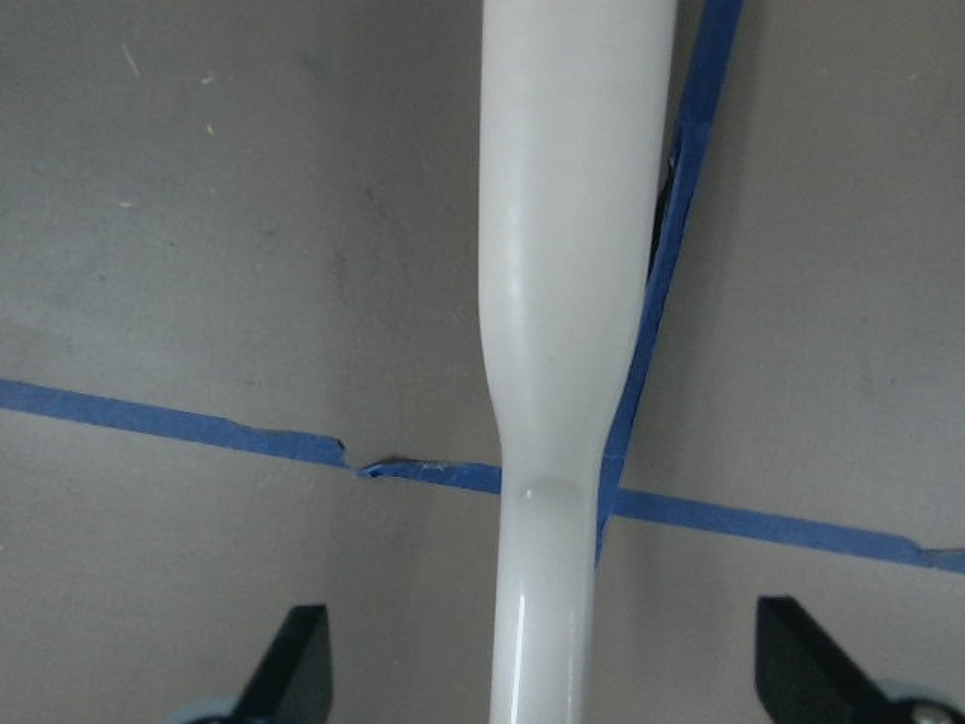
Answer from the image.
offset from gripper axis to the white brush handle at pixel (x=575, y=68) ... right 0.006 m, up 0.118 m
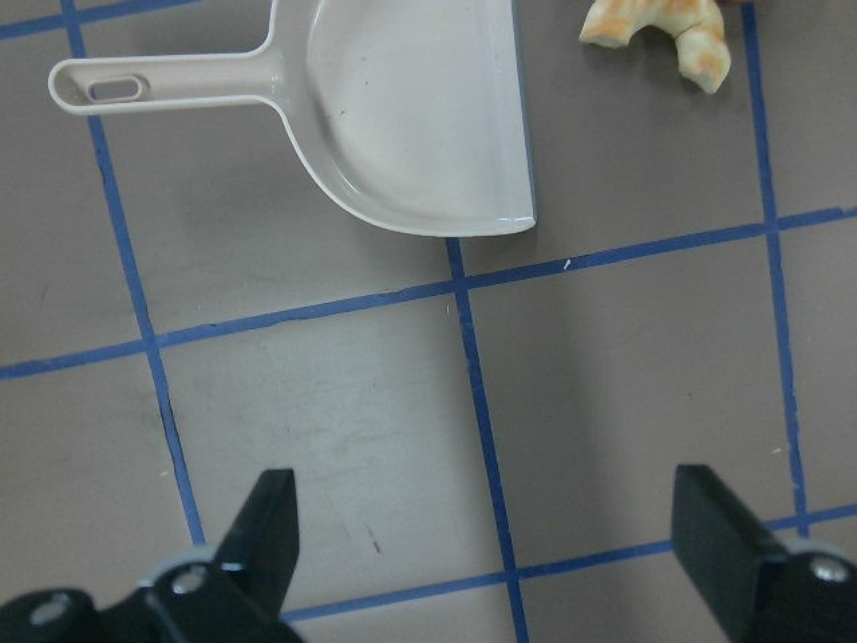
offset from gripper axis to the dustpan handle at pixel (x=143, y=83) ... left 0.195 m, up 0.133 m
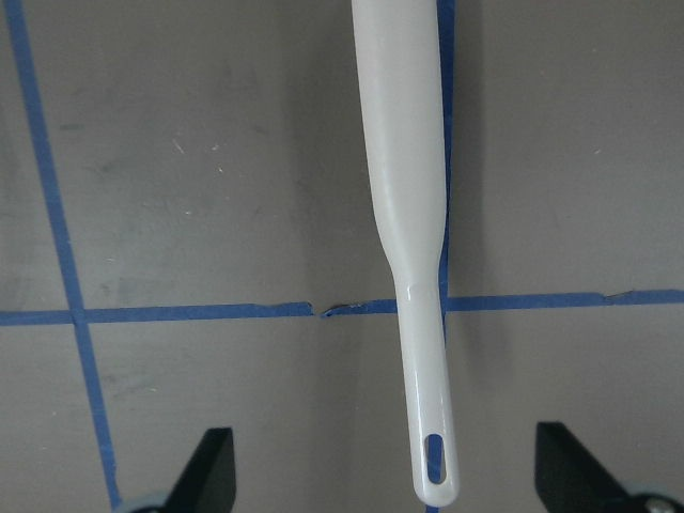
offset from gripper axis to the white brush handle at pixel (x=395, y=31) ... right 0.011 m, up 0.155 m
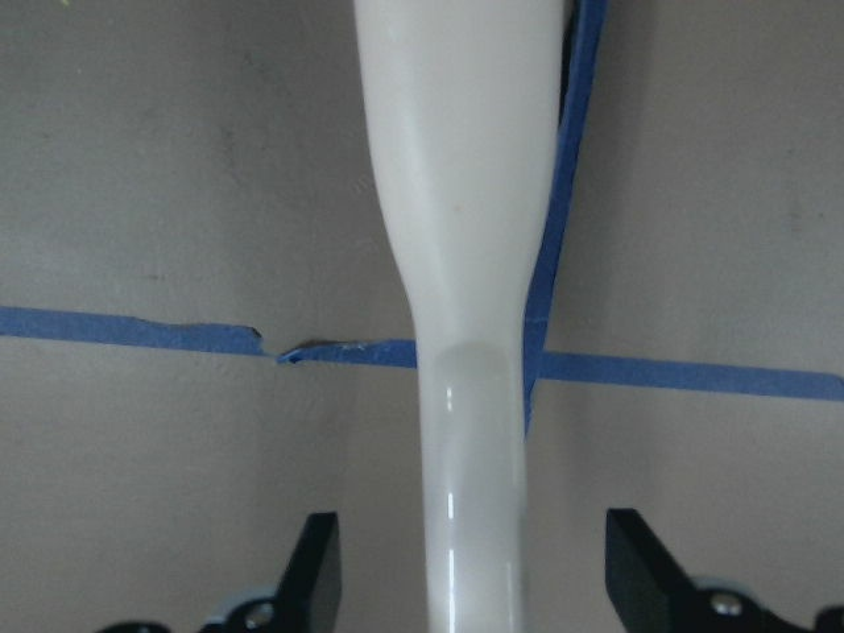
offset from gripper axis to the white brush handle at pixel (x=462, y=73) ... left 0.005 m, up 0.108 m
